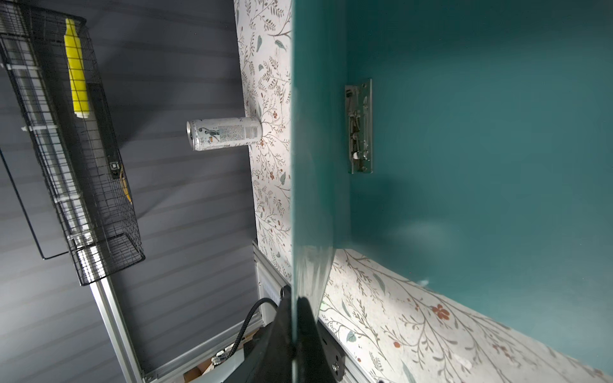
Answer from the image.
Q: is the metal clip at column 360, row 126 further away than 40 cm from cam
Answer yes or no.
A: no
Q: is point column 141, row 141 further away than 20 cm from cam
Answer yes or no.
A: yes
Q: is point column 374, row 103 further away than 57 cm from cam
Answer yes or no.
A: no
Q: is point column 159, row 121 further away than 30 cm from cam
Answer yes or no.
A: yes
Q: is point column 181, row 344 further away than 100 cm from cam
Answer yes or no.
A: no
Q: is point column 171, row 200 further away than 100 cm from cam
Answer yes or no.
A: no
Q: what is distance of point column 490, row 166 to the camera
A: approximately 15.8 cm
